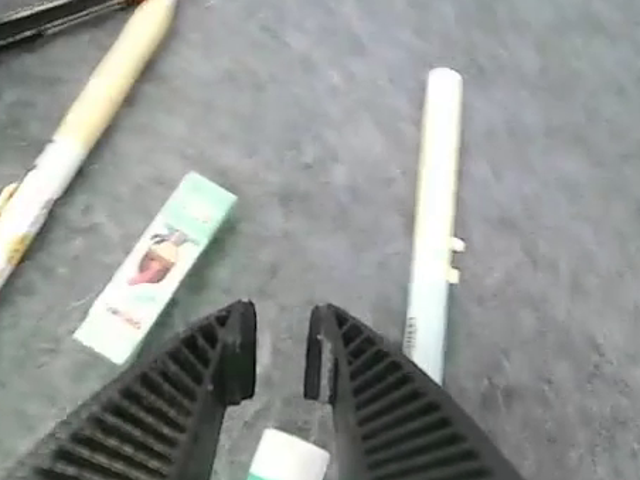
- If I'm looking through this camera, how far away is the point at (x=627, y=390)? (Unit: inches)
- 8.9 inches
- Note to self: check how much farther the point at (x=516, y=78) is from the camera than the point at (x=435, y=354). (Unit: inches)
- 2.2 inches
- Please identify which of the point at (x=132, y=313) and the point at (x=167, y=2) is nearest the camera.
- the point at (x=132, y=313)
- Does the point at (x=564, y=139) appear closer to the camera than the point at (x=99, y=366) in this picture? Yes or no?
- no
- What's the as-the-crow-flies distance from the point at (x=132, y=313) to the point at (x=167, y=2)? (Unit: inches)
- 4.4 inches
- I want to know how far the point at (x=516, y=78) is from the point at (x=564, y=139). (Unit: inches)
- 1.2 inches
